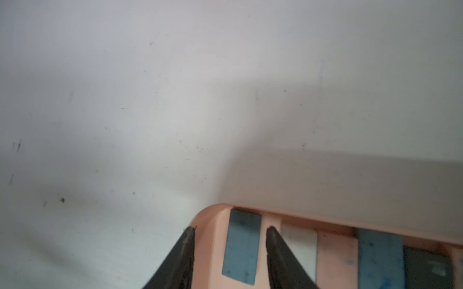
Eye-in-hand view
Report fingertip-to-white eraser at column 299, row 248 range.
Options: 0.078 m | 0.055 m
0.055 m
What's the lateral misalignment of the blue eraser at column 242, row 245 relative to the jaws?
0.008 m right.
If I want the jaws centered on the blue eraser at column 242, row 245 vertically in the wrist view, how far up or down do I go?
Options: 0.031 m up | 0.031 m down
0.031 m down
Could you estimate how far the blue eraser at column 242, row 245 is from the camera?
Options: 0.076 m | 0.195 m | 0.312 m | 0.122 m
0.122 m
